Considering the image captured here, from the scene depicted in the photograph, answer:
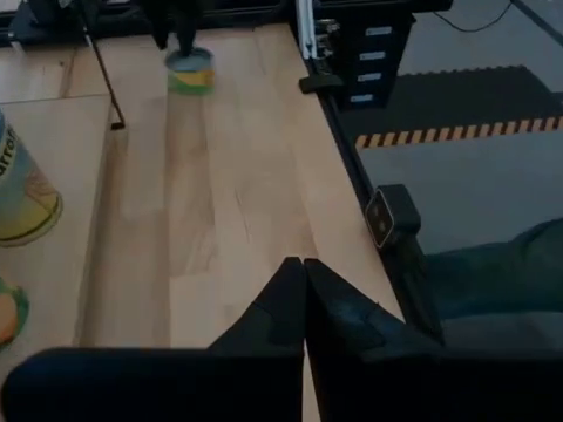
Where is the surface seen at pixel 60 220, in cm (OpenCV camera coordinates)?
(-19.3, 0.9, 32.5)

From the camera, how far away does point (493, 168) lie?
5.517 ft

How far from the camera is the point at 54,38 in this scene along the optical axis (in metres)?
0.559

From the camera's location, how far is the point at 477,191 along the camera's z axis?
1597 millimetres

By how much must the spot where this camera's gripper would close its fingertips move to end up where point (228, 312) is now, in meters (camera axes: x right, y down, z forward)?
(-0.054, 0.068, 0.217)

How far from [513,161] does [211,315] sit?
179.5cm

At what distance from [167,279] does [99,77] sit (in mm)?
350

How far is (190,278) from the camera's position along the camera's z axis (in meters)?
0.345

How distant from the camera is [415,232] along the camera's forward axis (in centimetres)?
33.2

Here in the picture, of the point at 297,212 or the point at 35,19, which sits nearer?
the point at 297,212

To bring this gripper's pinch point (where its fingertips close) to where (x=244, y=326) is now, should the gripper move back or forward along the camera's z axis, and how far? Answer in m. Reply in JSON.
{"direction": "back", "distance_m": 0.043}

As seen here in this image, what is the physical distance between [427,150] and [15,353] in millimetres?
1743

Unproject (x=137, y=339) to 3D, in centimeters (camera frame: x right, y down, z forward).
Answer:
(-11.9, 10.6, 30.9)

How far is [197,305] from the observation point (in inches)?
12.96

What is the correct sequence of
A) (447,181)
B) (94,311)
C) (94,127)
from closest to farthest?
(94,311)
(94,127)
(447,181)

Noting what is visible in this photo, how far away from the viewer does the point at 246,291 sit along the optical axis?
0.340 m

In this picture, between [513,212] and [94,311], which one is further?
[513,212]

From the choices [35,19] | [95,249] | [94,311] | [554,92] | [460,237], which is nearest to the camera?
[94,311]

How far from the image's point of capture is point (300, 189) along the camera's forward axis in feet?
1.363

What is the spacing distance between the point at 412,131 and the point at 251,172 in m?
1.521

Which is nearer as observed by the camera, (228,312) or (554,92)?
(228,312)

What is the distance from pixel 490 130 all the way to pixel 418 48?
2.944 feet

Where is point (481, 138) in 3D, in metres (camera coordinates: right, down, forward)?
(0.938, -0.339, 1.799)

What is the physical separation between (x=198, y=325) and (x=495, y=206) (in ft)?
5.095

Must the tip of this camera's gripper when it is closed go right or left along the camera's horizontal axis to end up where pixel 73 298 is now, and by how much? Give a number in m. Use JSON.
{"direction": "left", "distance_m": 0.166}

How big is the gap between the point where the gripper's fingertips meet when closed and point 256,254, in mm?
256

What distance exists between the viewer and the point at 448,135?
70.07 inches
